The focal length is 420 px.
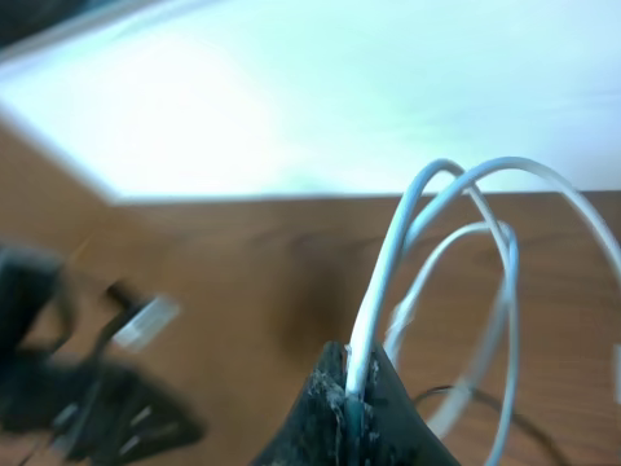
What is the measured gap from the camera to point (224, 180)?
32.05 inches

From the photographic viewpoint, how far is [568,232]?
493 millimetres

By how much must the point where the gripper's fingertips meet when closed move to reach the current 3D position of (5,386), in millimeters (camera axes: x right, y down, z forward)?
(-219, 73, 212)

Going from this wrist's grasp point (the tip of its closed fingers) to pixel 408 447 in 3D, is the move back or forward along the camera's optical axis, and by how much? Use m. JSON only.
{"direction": "back", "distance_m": 0.038}

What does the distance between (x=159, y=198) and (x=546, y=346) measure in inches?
33.05

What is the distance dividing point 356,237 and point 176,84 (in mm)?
350

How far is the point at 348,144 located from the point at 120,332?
14.99 inches

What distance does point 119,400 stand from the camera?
1.081ft

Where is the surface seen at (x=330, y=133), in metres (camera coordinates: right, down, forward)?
(0.029, -0.139, 0.589)

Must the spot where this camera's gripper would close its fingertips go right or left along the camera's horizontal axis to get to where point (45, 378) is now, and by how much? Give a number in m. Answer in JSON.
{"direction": "left", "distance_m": 0.201}

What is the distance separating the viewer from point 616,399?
1.250 ft

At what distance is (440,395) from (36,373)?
38.3 cm

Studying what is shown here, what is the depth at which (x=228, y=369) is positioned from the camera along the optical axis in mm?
625

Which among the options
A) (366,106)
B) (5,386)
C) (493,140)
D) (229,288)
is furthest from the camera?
(229,288)

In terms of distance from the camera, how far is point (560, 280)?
0.466 metres

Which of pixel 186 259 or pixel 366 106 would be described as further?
pixel 186 259

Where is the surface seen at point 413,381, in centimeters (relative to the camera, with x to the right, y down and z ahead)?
(12.2, 17.4, 48.6)

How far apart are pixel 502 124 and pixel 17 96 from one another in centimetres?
88.4

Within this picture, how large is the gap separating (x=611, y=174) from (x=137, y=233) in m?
0.881

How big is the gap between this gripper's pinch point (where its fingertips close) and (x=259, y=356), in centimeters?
54.2

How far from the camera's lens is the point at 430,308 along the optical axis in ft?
1.725

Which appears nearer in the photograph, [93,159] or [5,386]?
[5,386]

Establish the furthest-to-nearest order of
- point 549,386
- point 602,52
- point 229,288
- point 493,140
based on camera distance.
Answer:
point 229,288 > point 493,140 > point 549,386 > point 602,52

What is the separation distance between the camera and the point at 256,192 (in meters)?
0.808

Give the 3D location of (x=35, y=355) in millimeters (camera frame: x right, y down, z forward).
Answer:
(-208, 93, 332)

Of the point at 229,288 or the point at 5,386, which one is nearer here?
the point at 5,386

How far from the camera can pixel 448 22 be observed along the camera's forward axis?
394mm
